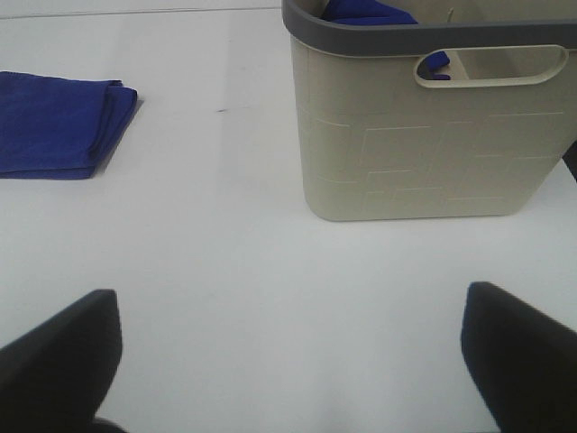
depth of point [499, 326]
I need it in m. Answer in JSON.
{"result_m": 0.103}
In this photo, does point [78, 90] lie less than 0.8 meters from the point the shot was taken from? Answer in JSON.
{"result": true}
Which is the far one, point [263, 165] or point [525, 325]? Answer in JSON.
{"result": "point [263, 165]"}
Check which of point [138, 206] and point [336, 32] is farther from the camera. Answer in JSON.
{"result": "point [138, 206]"}
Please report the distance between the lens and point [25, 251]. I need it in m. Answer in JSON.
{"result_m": 0.418}
